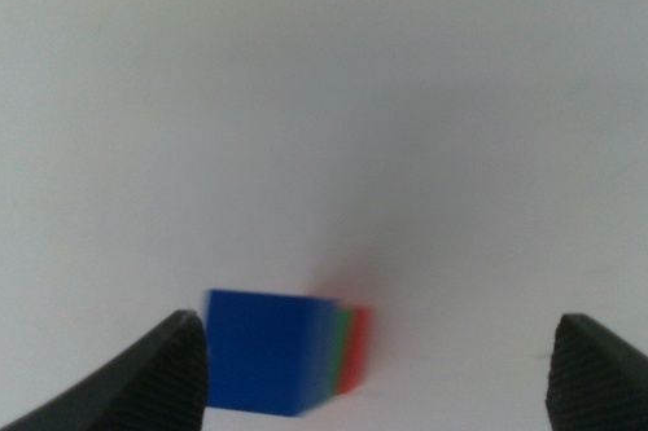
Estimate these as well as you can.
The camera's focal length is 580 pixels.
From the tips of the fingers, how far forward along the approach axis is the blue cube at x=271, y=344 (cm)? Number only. 12.4
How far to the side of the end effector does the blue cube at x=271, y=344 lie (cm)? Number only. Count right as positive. -4.0
